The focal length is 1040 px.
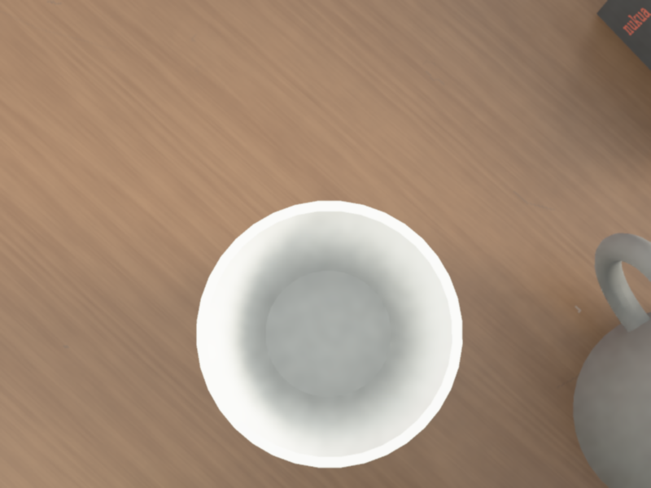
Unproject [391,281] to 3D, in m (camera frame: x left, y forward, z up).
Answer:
(-0.025, 0.387, -0.014)

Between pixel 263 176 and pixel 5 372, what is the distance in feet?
0.436

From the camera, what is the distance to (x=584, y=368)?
423 mm

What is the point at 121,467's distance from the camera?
42.4cm

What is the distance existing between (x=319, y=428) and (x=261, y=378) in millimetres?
37

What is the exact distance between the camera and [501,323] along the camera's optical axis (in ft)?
1.407

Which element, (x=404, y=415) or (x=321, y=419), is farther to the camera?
(x=321, y=419)

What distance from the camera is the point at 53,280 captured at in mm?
430

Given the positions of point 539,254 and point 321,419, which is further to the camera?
point 539,254

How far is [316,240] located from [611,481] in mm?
150

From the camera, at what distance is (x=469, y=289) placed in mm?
430

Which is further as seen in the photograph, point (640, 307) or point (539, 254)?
point (539, 254)

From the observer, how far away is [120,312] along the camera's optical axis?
1.408 ft

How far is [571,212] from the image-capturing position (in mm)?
433

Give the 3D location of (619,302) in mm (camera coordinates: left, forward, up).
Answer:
(-113, 399, -22)

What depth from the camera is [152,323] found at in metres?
0.429

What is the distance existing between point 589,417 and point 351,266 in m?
0.108

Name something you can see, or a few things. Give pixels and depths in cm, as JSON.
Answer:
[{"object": "cup", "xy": [329, 333], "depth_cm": 42.5}]
